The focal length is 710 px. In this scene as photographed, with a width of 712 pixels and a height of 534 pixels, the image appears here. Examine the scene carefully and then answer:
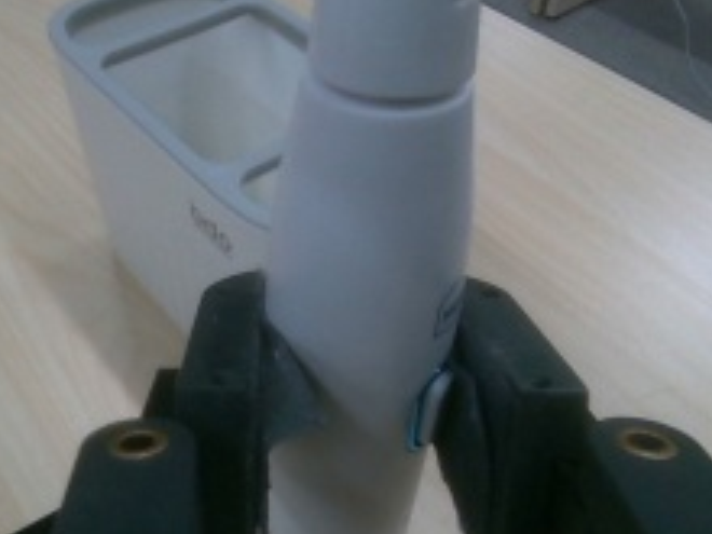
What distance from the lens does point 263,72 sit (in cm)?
28.0

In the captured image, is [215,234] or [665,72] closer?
[215,234]

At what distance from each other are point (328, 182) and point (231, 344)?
2.2cm

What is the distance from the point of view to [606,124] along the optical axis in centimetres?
41.9

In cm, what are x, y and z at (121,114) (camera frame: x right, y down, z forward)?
(-7.2, -4.7, 21.1)

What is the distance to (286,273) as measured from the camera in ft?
0.28

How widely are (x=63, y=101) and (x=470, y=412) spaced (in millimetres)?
370

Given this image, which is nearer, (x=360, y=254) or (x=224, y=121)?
(x=360, y=254)

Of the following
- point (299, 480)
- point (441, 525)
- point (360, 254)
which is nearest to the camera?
point (360, 254)

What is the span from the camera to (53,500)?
241 mm

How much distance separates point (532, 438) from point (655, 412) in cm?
24.4

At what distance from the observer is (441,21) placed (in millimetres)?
69

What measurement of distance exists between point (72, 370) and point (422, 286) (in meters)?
0.23

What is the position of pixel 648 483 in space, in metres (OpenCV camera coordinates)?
(0.026, 0.020, 0.066)

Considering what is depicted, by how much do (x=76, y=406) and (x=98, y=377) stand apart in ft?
0.05

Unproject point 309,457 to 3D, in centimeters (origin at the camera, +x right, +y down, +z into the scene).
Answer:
(-0.7, 2.6, 9.6)

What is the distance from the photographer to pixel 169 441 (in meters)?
0.07

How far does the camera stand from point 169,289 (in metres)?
0.27

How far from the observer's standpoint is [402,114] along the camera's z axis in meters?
0.07

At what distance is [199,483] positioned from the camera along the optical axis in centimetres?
6.6

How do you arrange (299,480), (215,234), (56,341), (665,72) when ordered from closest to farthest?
(299,480), (215,234), (56,341), (665,72)

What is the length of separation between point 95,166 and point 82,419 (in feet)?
0.32
